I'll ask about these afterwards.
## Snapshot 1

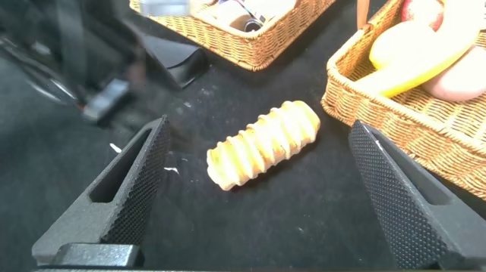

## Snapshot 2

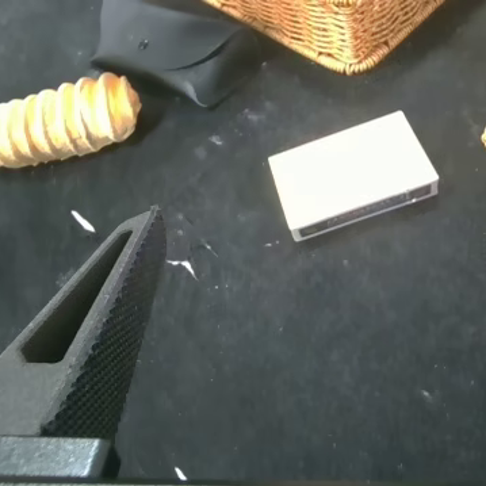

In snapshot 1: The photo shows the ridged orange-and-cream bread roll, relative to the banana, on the left.
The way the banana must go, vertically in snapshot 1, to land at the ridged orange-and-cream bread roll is down.
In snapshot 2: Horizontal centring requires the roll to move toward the right.
